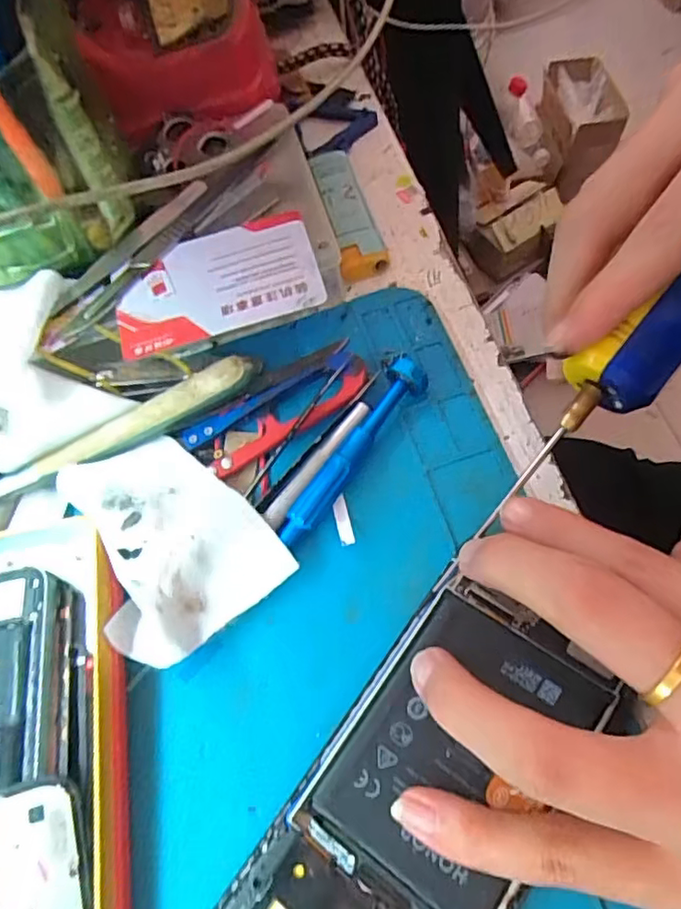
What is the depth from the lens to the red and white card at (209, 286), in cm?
24.3
